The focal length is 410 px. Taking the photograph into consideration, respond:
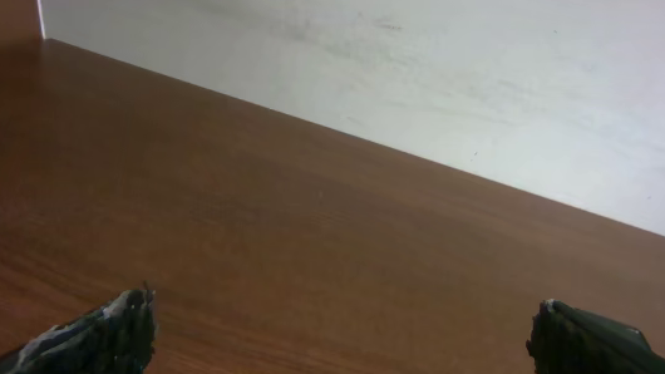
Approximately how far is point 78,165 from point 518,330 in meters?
0.44

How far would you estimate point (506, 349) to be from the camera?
0.34 m

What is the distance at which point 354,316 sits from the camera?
33.0 centimetres

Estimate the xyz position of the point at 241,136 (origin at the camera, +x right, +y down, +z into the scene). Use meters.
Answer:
(-0.119, -0.067, 0.539)

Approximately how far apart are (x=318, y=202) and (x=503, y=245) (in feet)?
0.74

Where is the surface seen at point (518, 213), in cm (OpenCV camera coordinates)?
(25.6, 3.7, 55.0)

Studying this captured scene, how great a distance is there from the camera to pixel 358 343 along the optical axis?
0.31 metres

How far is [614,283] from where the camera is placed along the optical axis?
1.524 feet

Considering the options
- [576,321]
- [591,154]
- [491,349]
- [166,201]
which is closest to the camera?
[576,321]

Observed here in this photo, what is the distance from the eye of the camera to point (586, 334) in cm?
7.8

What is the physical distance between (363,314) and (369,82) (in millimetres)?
360

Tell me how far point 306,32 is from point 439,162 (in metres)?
0.28

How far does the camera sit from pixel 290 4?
0.56m

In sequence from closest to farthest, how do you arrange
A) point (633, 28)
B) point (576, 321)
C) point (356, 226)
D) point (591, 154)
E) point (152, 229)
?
point (576, 321), point (152, 229), point (356, 226), point (633, 28), point (591, 154)

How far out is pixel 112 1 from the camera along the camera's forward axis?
1.974ft

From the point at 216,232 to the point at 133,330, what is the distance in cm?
29.2

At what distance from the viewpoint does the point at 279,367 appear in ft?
0.91

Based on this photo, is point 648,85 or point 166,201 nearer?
point 166,201

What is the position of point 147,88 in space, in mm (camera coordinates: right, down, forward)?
(-264, -141, 587)

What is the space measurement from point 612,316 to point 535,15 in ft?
1.21

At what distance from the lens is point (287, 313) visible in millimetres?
317

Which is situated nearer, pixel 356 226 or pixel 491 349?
pixel 491 349
